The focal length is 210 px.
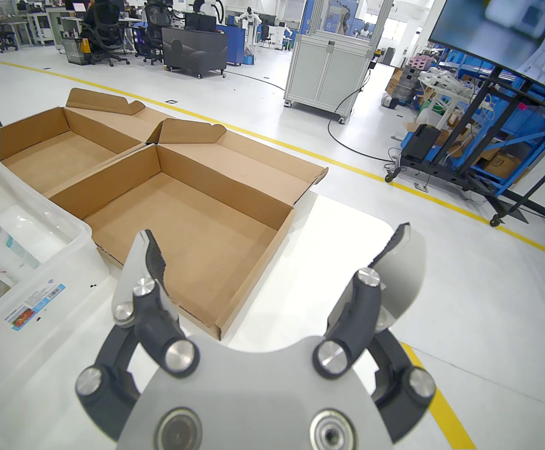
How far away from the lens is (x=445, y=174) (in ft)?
5.480

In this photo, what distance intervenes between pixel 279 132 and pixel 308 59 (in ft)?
3.529

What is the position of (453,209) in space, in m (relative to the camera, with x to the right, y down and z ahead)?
(1.606, -0.050, 1.620)

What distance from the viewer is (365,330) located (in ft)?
0.222

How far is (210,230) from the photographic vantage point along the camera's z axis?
37.4cm

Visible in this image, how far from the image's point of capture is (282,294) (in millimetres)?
314

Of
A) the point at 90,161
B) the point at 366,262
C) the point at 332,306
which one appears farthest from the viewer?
the point at 90,161

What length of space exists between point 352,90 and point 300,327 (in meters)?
2.767

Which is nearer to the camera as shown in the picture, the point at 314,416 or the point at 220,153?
the point at 314,416

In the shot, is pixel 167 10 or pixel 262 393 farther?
pixel 167 10

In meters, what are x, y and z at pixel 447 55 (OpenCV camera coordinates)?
(2.953, -2.577, 2.913)

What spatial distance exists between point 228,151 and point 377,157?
2.037 metres

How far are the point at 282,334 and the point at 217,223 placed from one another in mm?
218

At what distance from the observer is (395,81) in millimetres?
3541

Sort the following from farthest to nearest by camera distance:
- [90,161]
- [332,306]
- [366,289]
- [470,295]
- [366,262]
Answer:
[470,295] > [90,161] > [366,262] > [332,306] > [366,289]

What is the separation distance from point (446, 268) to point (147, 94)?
338.0 centimetres

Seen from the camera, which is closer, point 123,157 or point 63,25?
point 123,157

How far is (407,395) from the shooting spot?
0.190ft

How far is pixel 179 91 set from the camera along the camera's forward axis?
8.810 ft

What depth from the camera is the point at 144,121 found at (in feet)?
2.123

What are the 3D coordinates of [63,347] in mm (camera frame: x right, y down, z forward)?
(-244, 160, 226)

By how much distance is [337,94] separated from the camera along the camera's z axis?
2.415 metres

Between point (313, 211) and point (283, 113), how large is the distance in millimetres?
2563
